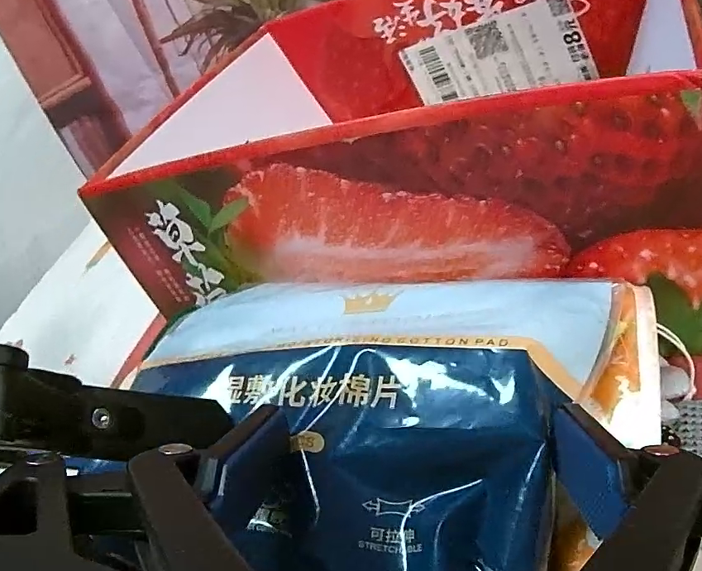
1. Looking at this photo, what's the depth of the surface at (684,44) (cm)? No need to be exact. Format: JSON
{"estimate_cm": 20}
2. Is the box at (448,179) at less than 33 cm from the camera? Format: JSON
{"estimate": true}
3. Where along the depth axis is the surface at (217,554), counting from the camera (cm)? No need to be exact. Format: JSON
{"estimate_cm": 7}
